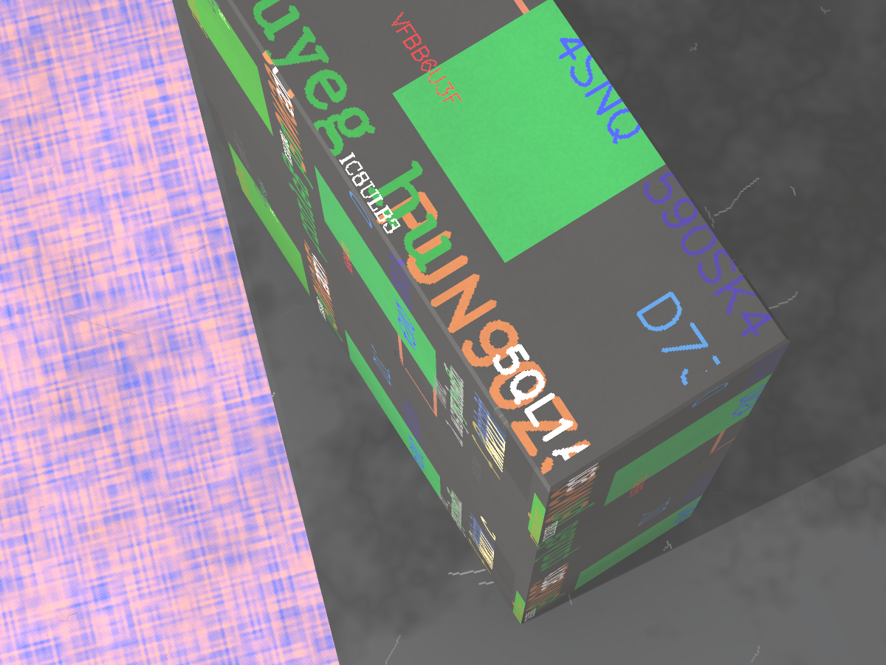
The depth at the box near 495,264 is 47.9 cm.
The nearer to the camera, of point 426,436 and point 606,312, is point 606,312.
The distance between the camera and point 315,286 comes out to 66.4 cm.
